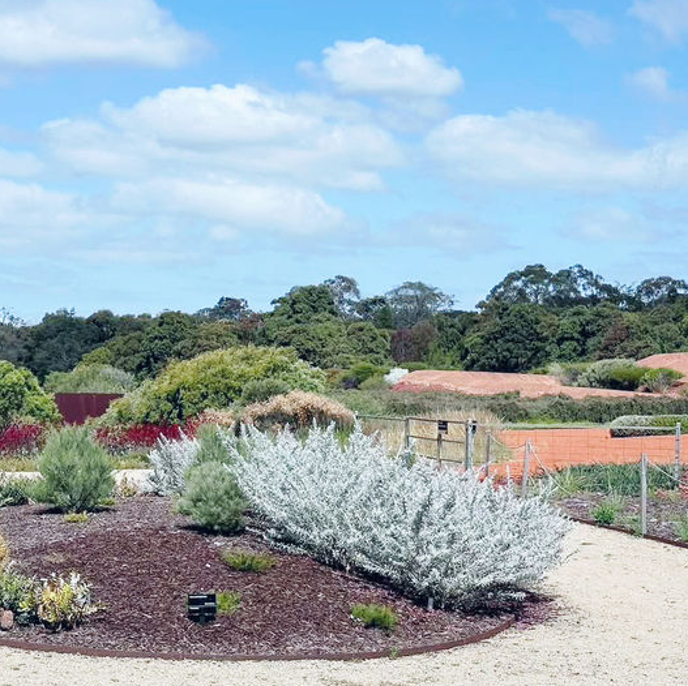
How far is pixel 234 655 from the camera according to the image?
25.3ft

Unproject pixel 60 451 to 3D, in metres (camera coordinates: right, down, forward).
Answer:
(-2.86, 1.10, 12.23)

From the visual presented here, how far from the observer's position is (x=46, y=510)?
39.9 ft

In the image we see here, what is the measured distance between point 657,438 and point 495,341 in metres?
38.5

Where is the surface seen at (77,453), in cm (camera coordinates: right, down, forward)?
(-272, 113, 1237)

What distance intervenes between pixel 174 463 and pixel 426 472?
4.79 meters

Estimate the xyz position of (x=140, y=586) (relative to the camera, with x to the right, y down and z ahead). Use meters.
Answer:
(-1.49, 1.78, 8.87)

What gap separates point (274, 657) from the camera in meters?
7.73

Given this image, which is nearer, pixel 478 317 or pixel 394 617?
pixel 394 617

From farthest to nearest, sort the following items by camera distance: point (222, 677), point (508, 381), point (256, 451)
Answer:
1. point (508, 381)
2. point (256, 451)
3. point (222, 677)

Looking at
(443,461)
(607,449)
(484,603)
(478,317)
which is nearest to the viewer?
(484,603)

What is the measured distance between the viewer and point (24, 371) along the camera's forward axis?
2522 centimetres

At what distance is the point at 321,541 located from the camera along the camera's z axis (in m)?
9.79

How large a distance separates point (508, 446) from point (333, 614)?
13723 mm

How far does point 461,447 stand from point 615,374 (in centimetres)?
2715

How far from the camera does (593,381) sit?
160ft

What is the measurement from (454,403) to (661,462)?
14102 mm

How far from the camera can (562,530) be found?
9654mm

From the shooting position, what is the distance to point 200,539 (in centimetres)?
1034

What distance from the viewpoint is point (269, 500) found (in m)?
10.5

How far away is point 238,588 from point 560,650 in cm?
237

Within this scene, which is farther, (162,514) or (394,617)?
(162,514)

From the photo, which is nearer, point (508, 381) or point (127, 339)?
point (508, 381)
